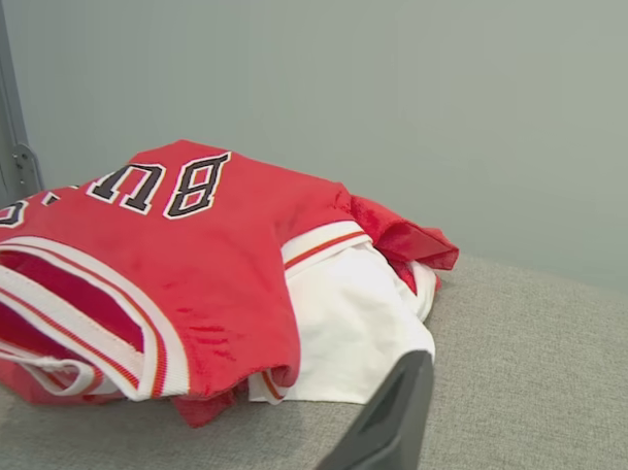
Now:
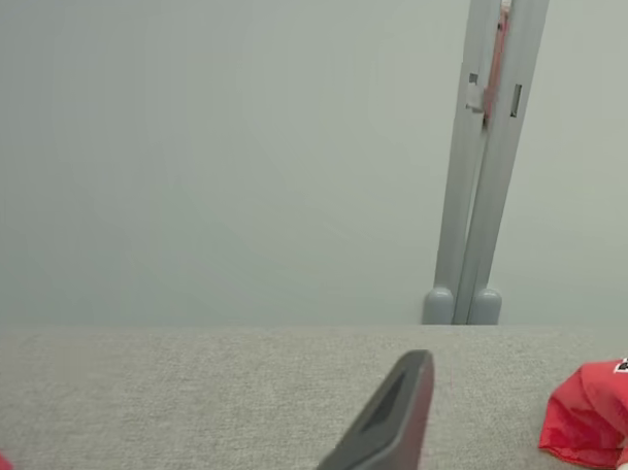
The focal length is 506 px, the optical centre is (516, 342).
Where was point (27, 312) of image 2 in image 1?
hidden
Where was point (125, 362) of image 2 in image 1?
[475, 266]
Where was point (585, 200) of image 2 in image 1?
out of view
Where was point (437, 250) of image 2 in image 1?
out of view
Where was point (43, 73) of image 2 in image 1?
[423, 95]
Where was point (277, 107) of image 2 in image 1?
[561, 136]
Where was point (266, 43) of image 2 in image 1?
[567, 91]
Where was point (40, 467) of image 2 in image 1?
[450, 297]
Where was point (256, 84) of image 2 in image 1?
[552, 118]
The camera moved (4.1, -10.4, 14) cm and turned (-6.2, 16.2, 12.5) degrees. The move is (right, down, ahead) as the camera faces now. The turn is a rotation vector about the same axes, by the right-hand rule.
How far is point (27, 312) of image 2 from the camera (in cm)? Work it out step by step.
Same point in image 1: hidden, so can't triangulate
Depth ~ 52.2 cm
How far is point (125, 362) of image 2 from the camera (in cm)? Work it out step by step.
Same point in image 1: (475, 266)
Lens distortion: too large to triangulate
Depth ~ 27.8 cm
